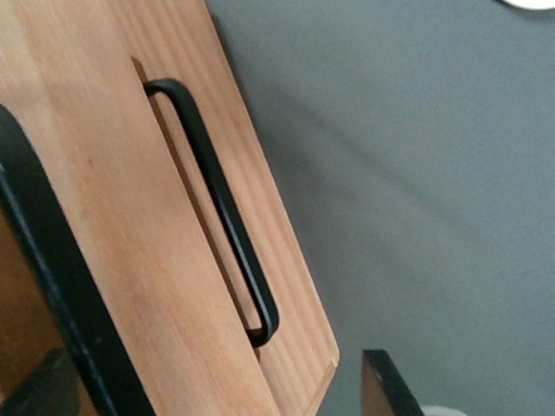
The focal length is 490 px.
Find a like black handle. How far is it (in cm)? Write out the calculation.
Pixel: (219, 205)
Endpoints: (162, 79), (271, 337)
Span in the image = sqrt((271 - 162)^2 + (337 - 79)^2) = 280 px
True span: about 15.6 cm
Distance = focal length * true span / span in the image = 490 * 15.6 / 280 = 27.3 cm
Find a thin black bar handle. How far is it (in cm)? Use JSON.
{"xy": [43, 241], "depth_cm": 12.8}
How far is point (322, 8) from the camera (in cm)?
34.2
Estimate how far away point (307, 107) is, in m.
0.370
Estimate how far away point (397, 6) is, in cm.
32.0
